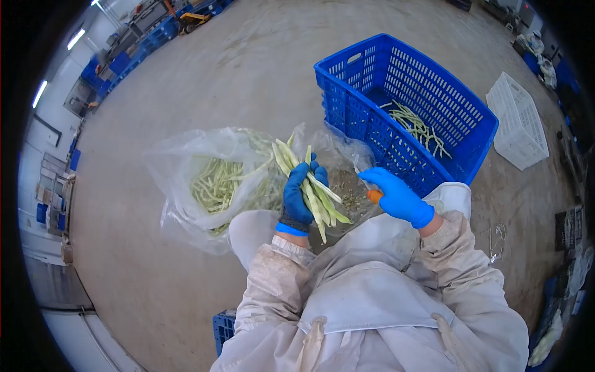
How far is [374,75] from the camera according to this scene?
93.2 cm

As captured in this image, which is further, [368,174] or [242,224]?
[242,224]

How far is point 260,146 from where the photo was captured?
73.4 centimetres

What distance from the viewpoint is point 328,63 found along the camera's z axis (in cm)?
62.8

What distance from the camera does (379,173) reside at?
0.36m

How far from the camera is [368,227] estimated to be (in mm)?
626

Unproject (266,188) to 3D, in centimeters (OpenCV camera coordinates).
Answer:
(-15.1, -2.7, 65.8)

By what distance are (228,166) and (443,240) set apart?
2.411 ft

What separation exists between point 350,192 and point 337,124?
0.34 m

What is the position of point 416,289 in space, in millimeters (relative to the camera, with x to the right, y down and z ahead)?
(180, 157, 258)

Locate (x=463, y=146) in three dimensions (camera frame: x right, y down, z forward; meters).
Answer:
(0.836, -0.272, 0.767)

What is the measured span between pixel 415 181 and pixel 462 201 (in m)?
0.29

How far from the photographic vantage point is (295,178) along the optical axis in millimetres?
375

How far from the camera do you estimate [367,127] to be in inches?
26.77

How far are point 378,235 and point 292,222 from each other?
12.99 inches

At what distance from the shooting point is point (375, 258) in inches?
18.07

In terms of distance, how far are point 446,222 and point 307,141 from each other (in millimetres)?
626

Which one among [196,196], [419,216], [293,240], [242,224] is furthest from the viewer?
[196,196]

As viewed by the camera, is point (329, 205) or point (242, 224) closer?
point (329, 205)

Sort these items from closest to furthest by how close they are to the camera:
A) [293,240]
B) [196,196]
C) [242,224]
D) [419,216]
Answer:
[419,216] < [293,240] < [242,224] < [196,196]

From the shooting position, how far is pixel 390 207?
328mm

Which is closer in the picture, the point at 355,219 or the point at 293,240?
the point at 293,240

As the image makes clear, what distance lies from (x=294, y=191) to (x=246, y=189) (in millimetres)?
275
